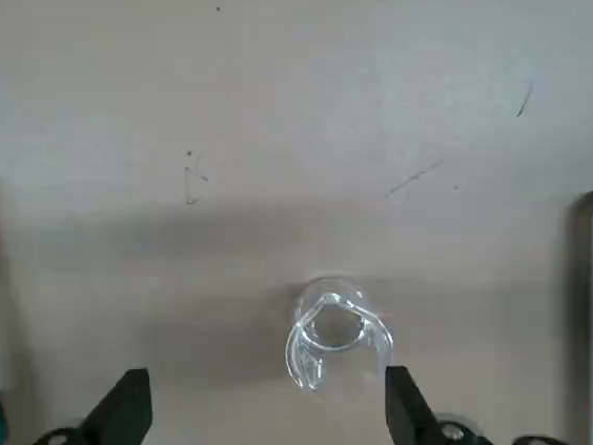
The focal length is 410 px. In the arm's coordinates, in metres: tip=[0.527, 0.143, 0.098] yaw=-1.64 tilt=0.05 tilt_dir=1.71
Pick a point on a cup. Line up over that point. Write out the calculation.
Cup: pixel (331, 330)
Spot straight below the gripper: (287, 297)
Gap right in the picture ≈ 0.028 m
Gap up in the picture ≈ -0.021 m
Picture right, in the arm's axes = (cos(yaw), sin(yaw)) = (cos(-1.64), sin(-1.64)) = (-0.069, -0.998)
Picture up, in the arm's axes = (-sin(yaw), cos(yaw)) = (0.998, -0.069)
Move = gap right × picture right + gap up × picture up = 0.028 × (-0.069, -0.998) + (-0.021) × (0.998, -0.069) = (-0.023, -0.026) m
Target = tip + move = (0.527, 0.143) + (-0.023, -0.026) = (0.504, 0.117) m
Length of the move = √((-0.023)² + (-0.026)²) = 0.035 m
Lined up to begin with (within 0.02 m)? 0.035 ≥ 0.02, so no
